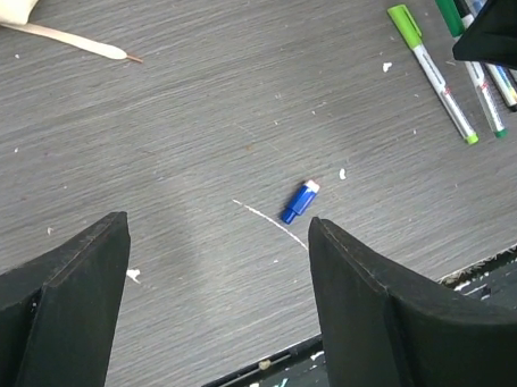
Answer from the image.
Q: With x increasing rightward in the image, would sorting the list [the blue pen cap @ (308, 192), the green cap @ (403, 22)] by ascending x leave it unchanged?
Options: yes | no
A: yes
Q: Would a gripper nudging the green cap @ (403, 22) straight to the image's vertical midline push it left or right?
Options: right | left
A: left
